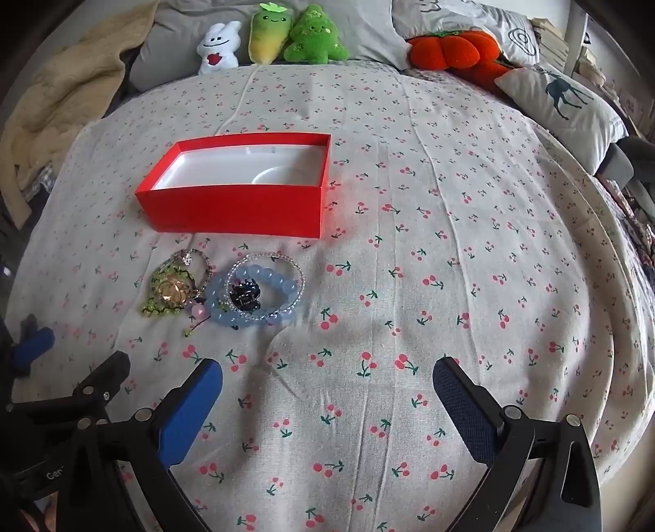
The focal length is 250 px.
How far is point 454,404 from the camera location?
0.265 feet

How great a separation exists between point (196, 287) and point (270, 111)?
0.313m

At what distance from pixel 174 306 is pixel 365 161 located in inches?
10.02

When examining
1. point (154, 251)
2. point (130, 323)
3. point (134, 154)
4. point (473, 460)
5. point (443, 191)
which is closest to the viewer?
point (473, 460)

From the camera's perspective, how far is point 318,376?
0.502 feet

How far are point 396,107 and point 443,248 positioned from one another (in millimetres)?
298

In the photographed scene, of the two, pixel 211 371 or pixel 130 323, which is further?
pixel 130 323

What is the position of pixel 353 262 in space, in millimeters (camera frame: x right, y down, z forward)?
(20, -20, 203)

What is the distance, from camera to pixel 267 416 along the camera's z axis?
0.138 metres

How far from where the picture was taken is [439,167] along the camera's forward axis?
27.1 cm

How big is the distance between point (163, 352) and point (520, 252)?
35.8cm

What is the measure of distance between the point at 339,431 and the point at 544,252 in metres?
0.297

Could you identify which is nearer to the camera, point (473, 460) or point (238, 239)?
point (473, 460)

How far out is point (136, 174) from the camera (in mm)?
257

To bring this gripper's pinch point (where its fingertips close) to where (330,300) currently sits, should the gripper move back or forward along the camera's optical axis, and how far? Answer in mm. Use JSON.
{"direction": "forward", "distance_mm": 61}

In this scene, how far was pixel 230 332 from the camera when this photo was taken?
175 mm

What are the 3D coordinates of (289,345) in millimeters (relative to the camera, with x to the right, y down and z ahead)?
(-27, 39, 167)

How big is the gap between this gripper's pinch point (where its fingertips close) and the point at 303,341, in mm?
44

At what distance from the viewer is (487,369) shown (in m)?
0.160

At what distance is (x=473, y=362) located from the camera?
0.534 feet

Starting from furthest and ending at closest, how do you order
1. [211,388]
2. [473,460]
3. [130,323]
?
[130,323], [473,460], [211,388]

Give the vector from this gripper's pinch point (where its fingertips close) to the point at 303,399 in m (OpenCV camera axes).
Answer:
(-0.017, 0.032, 0.016)

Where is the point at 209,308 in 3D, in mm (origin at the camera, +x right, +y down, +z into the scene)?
(-94, 16, 183)

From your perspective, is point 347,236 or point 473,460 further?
point 347,236

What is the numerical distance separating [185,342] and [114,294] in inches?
4.26

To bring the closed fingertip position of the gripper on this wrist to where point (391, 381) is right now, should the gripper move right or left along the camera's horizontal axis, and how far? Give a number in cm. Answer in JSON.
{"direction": "right", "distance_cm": 4.0}

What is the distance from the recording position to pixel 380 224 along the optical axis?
8.77 inches
